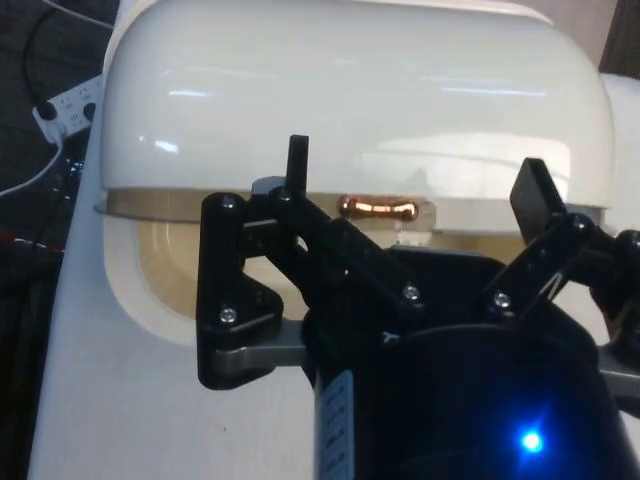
depth margin pixel (74, 61) over the small copper handle @ (378, 208) (mm): 997
depth margin pixel (189, 294) over pixel (217, 160) (mm): 204
camera range to pixel (489, 201) (mm): 342
pixel (454, 73) observed depth (mm): 349
pixel (456, 50) distance from viewpoint (mm): 353
depth reading for pixel (564, 41) (mm): 369
